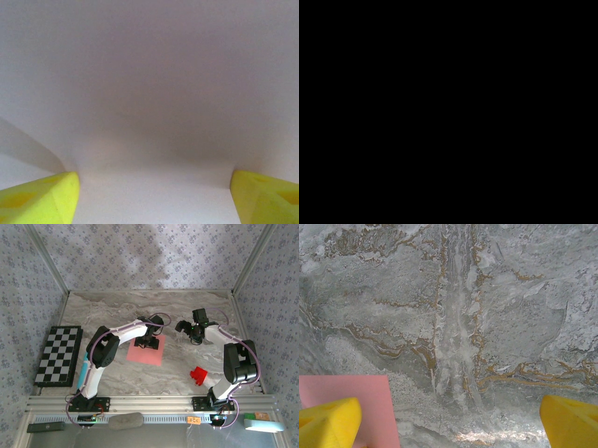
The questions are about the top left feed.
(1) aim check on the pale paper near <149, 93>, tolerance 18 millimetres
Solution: nope
